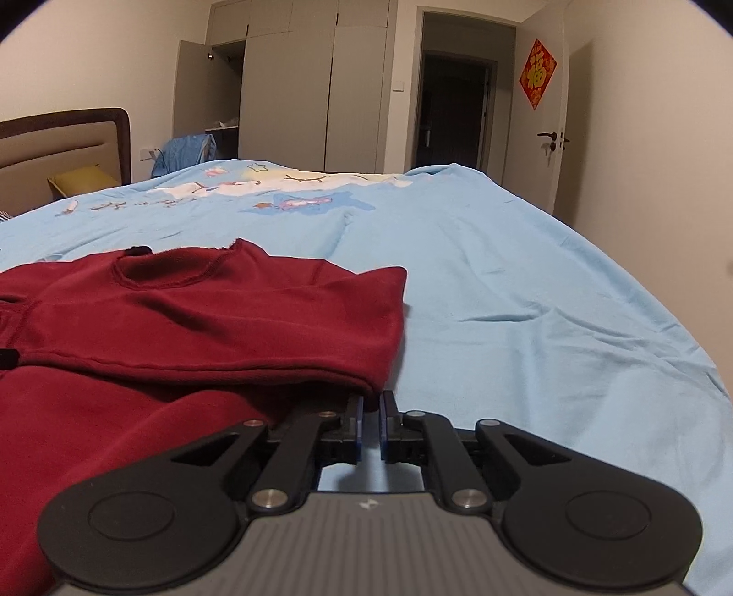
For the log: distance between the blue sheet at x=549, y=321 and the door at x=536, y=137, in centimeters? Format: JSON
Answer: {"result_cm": 221.1}
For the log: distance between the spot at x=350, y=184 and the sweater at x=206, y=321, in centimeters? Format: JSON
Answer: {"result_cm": 85.2}
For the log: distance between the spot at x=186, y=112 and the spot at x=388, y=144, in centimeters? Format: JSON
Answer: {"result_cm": 186.2}
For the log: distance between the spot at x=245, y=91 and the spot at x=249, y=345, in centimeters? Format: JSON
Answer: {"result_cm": 313.3}
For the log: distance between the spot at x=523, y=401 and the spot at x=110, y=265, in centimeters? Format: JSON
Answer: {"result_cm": 40.9}
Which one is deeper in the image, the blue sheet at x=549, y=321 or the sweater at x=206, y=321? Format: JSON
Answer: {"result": "blue sheet"}
